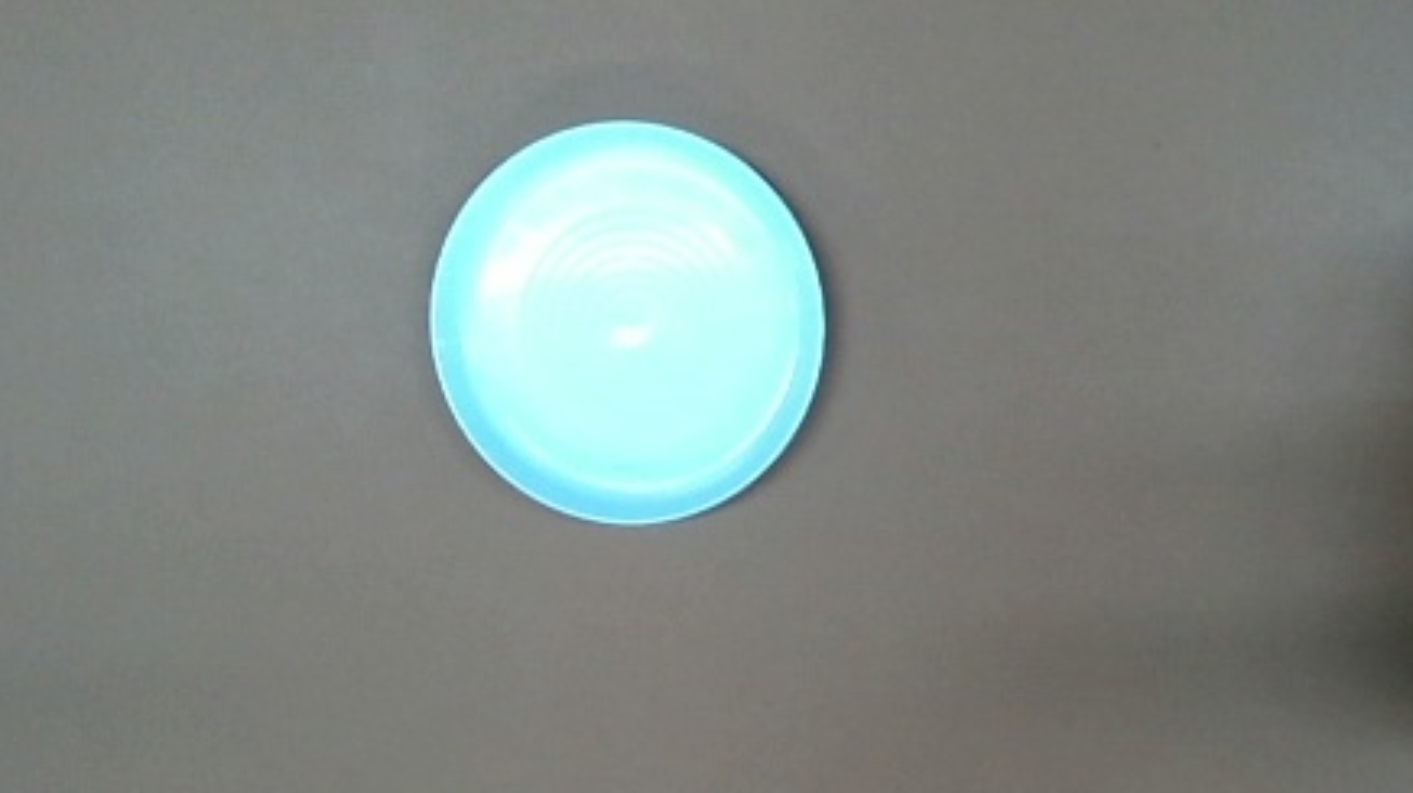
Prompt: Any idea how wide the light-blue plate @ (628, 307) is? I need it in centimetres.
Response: Edge to edge, the light-blue plate @ (628, 307) spans 18.3 cm.

